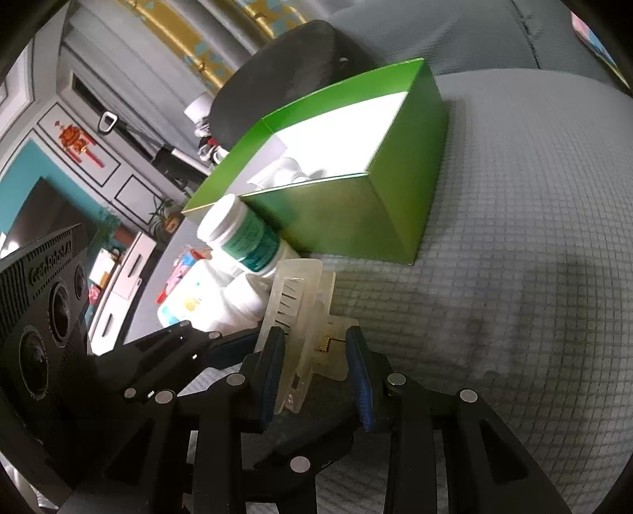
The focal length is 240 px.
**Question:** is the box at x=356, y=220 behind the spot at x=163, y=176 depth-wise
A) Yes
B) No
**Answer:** B

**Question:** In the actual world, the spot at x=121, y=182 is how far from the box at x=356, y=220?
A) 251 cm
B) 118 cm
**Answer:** A

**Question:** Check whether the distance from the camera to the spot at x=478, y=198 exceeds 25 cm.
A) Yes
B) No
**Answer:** B

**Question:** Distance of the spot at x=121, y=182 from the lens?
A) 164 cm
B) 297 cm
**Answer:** A

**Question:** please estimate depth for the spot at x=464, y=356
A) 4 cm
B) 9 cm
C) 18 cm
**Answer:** B

